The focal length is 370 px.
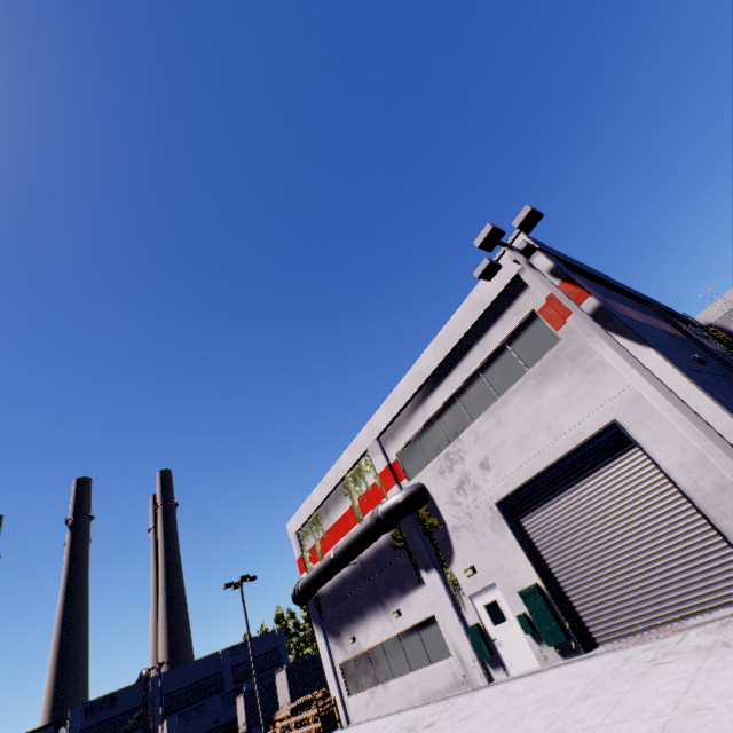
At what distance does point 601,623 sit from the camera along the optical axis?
34.3ft

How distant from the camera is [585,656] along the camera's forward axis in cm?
1027

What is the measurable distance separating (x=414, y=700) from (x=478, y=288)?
683 inches

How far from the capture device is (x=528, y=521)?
486 inches

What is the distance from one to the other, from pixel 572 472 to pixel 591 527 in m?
1.59

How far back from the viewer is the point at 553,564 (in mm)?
11609

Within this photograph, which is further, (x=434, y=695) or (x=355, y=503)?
(x=355, y=503)

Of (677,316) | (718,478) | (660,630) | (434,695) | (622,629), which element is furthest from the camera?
(677,316)

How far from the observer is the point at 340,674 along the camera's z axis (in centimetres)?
1984

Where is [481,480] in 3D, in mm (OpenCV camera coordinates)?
(4255, 4212, 13547)

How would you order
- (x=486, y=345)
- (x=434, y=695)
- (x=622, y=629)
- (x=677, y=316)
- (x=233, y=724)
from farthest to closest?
(x=233, y=724), (x=677, y=316), (x=434, y=695), (x=486, y=345), (x=622, y=629)

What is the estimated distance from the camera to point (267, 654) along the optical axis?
52.2 meters

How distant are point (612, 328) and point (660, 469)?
3.84 m

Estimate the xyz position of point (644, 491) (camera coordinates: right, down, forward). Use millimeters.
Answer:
(7466, 3371, 9852)

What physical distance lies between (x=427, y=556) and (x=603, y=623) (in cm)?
633

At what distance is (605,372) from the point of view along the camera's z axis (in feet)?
34.4

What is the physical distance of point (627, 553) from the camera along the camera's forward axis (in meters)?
10.1

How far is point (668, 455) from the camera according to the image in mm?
9250

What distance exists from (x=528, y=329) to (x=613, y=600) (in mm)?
8278

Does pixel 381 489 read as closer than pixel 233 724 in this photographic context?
Yes

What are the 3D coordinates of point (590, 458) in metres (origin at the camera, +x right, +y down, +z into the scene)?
(6.69, 2.75, 10.95)

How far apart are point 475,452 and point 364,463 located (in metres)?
7.04

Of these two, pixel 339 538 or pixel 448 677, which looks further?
pixel 339 538
